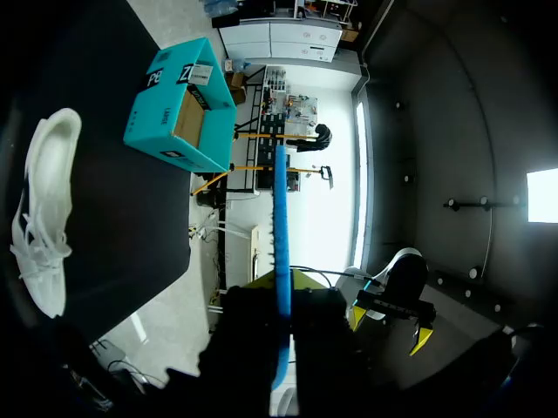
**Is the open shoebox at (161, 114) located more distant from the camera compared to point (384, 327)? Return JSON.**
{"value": false}

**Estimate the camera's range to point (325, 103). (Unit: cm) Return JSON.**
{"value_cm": 317.9}

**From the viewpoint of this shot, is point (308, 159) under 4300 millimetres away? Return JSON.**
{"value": true}

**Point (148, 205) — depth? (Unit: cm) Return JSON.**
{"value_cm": 40.4}

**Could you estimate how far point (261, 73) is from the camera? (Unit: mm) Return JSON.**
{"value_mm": 2778}

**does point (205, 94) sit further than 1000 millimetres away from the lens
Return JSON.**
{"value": false}

